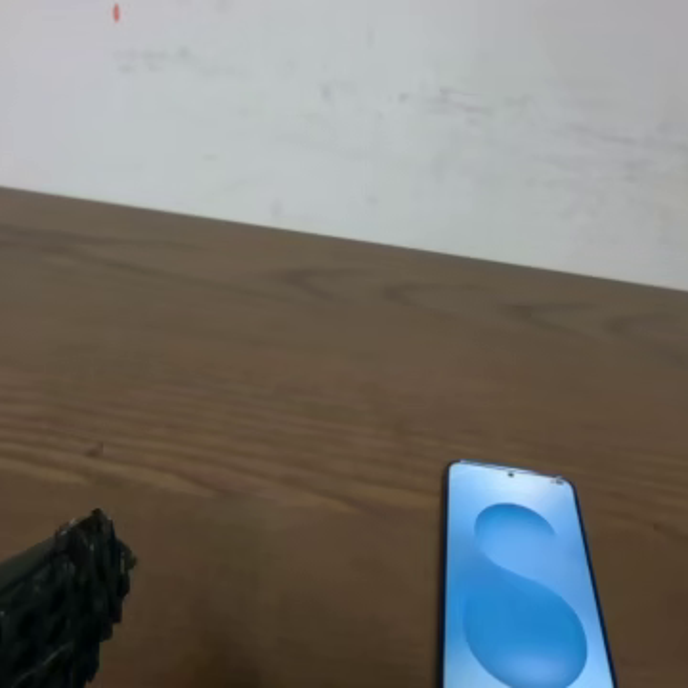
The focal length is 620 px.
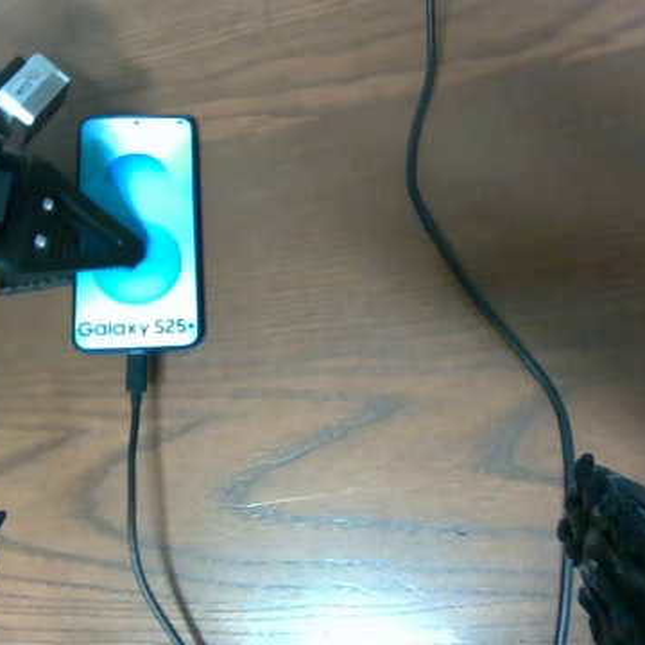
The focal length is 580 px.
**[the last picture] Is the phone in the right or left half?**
left

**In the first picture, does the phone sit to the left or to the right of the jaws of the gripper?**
right

